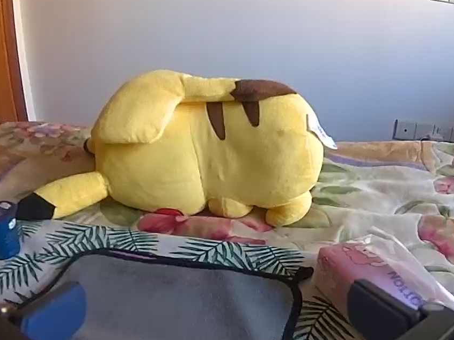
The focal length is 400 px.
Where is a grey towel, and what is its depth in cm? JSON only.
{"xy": [203, 326], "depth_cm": 38.8}
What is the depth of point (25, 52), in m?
1.696
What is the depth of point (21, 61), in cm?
169.0
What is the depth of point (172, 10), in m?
1.481
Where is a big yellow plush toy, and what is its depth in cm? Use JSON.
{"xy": [182, 142], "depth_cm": 60.4}
